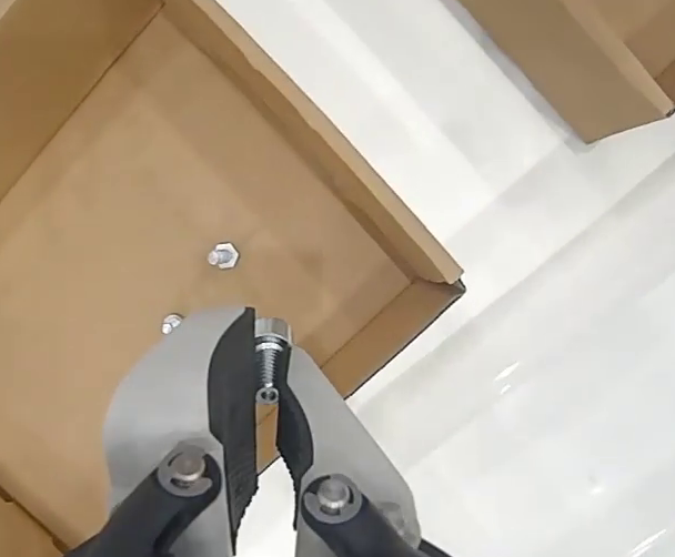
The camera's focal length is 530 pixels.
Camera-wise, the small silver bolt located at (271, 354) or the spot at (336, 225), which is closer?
The nearer one is the small silver bolt located at (271, 354).
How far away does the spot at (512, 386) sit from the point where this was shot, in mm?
Approximately 316mm.
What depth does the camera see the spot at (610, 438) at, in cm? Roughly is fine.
Around 32cm.
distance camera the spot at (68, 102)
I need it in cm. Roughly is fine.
That's 29cm.
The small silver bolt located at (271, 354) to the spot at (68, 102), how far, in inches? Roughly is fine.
My estimate is 10in.
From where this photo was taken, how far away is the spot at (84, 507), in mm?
Maybe 306mm.
